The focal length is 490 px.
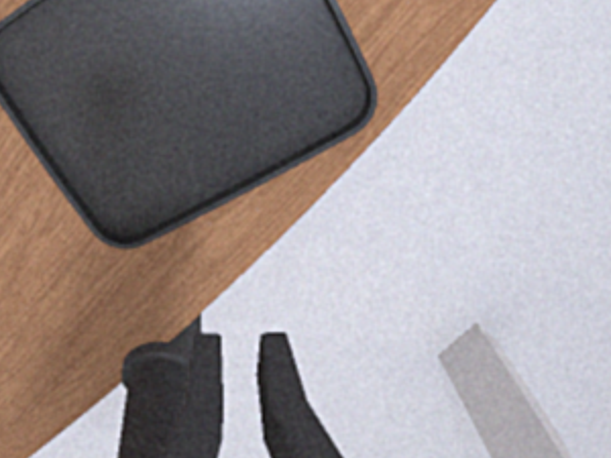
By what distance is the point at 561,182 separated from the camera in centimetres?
158.1

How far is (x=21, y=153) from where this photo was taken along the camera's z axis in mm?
365

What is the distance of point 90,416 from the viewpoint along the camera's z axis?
67.27 inches

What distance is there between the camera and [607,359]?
7.506ft

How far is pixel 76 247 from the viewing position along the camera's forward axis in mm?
421

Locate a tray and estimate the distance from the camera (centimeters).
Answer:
[182, 66], 35.6 centimeters
